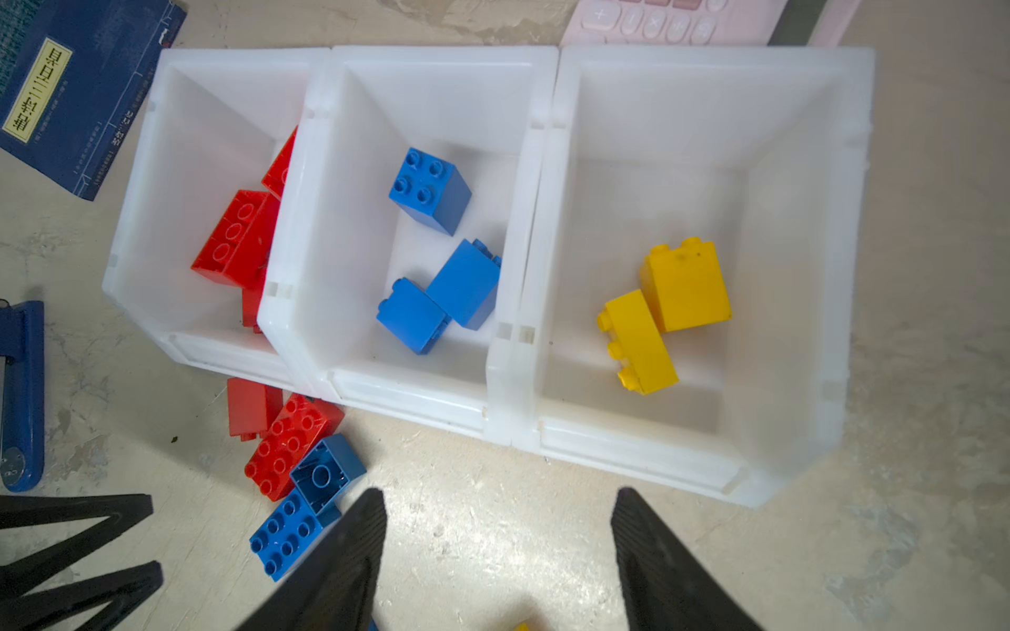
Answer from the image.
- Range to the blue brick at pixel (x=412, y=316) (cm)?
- approximately 22.7 cm
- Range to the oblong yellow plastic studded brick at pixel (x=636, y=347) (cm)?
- approximately 18.4 cm
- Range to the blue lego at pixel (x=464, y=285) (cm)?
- approximately 20.7 cm
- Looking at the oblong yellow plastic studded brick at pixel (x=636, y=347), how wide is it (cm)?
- approximately 2.7 cm
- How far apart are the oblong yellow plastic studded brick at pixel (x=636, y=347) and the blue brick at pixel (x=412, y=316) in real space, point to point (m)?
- approximately 0.135 m
